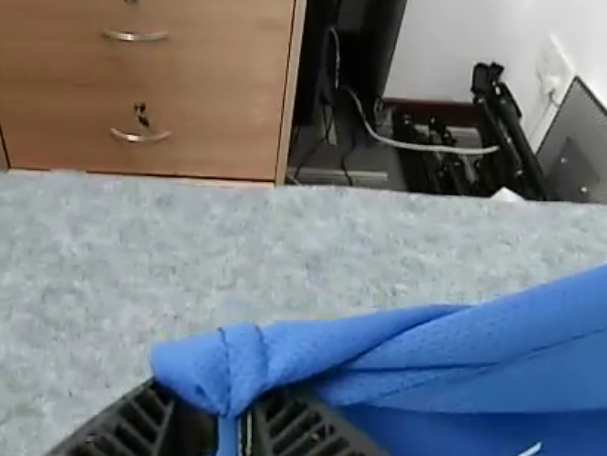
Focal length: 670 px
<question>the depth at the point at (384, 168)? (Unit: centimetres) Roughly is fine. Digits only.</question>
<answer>144</answer>
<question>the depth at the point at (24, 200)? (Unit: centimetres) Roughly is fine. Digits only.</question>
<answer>42</answer>
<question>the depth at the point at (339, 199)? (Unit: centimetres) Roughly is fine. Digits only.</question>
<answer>45</answer>
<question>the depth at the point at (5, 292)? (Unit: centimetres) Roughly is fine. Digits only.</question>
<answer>37</answer>
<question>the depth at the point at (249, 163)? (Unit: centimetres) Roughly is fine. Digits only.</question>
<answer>125</answer>
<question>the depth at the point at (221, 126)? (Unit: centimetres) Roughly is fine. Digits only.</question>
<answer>120</answer>
